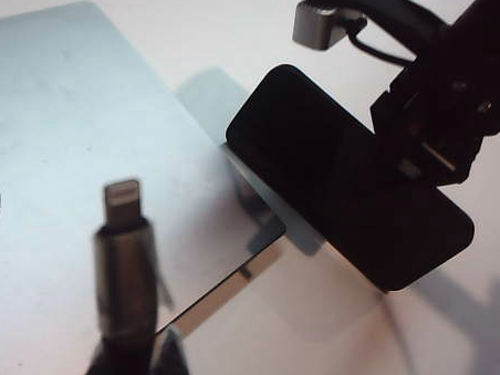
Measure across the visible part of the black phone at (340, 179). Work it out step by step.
Actual size ~ 16.3 cm
Opposite edges: (248, 99), (438, 265)
Size in the image = sqrt((438 - 248)**2 + (265 - 99)**2) = 252 px
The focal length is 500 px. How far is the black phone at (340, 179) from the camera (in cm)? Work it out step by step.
Distance = focal length * actual size / size in the image = 500 * 16.3 / 252 = 32.3 cm
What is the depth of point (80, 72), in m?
0.341
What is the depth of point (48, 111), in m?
0.312
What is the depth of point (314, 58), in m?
0.489
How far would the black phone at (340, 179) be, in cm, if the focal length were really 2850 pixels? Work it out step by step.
Distance = focal length * actual size / size in the image = 2850 * 16.3 / 252 = 184.3 cm
